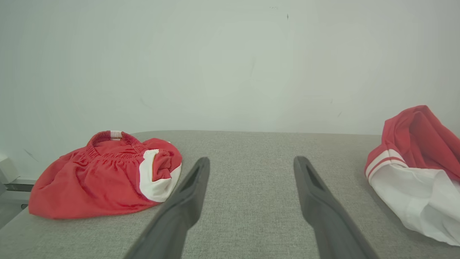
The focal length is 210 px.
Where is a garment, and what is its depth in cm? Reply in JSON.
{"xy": [112, 178], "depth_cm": 26.0}
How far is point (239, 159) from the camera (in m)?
0.345
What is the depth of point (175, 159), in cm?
31.5
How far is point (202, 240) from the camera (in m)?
0.217
